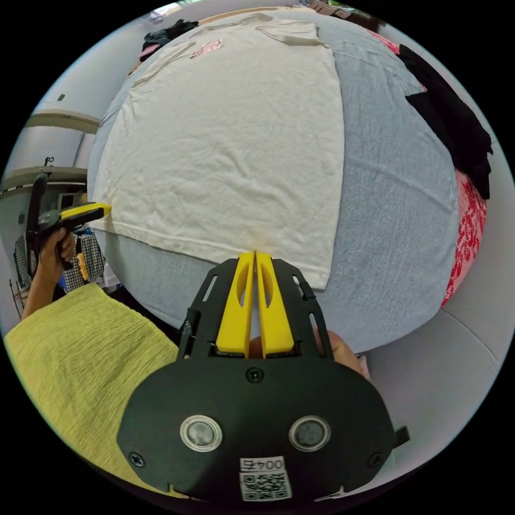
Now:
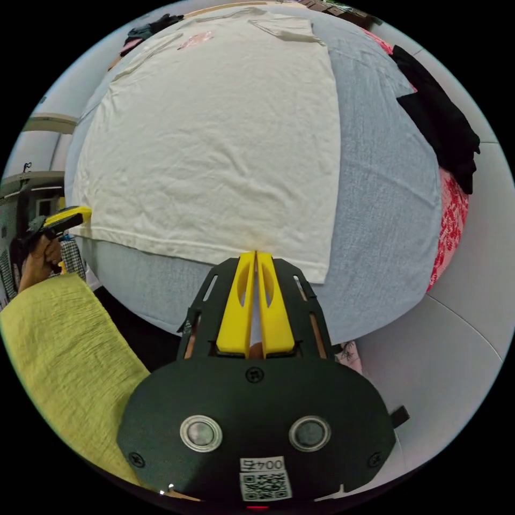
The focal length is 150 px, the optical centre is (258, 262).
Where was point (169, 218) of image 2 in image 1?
[177, 217]
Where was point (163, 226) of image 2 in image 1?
[172, 223]
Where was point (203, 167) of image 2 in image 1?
[209, 170]
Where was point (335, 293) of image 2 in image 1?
[337, 300]
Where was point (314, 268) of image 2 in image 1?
[315, 272]
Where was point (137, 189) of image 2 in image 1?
[151, 189]
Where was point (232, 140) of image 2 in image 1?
[236, 143]
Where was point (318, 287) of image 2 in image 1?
[319, 292]
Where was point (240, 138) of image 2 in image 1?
[243, 142]
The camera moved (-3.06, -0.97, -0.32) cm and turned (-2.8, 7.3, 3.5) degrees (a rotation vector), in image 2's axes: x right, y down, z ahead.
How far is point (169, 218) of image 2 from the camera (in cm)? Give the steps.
In image 1: (177, 217)
Lens distortion: too large to triangulate
Depth by eye ≈ 21.9 cm
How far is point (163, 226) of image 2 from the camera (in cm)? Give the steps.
In image 1: (172, 223)
Lens distortion: too large to triangulate
Depth by eye ≈ 22.2 cm
